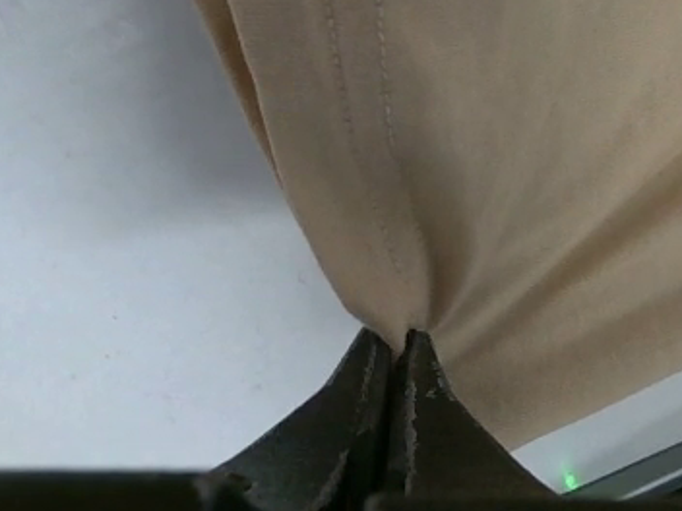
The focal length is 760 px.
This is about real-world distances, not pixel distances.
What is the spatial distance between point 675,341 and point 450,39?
0.369 feet

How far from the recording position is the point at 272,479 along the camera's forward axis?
0.077 m

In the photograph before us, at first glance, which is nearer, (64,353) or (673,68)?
(673,68)

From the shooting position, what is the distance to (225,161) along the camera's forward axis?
0.537ft

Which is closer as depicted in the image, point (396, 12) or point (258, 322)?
point (396, 12)

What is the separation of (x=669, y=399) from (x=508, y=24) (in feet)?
0.514

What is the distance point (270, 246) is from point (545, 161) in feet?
0.217

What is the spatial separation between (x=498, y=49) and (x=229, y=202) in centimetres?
6.8

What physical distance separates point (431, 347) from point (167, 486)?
9.8 cm

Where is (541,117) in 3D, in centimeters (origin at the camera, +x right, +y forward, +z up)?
(3.9, 14.6, 2.7)

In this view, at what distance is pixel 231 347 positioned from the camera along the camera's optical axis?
19.6 cm

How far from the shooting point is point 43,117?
0.153 m

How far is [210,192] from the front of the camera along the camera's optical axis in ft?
0.551

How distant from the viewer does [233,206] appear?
17.1 cm

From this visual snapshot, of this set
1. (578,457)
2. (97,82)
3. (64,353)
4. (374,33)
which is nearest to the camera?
(374,33)

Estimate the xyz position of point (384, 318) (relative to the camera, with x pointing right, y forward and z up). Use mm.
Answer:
(8, 136, -11)

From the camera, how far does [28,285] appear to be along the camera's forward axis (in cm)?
17.6

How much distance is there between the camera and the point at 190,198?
16.8 cm

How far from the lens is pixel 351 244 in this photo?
0.136 meters

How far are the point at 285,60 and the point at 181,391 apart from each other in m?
0.105

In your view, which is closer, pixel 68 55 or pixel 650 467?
pixel 68 55

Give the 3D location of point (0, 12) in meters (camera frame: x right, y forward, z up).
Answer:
(-0.059, 0.140, 0.043)

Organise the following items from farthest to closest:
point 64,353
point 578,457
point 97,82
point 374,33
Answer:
point 578,457
point 64,353
point 97,82
point 374,33
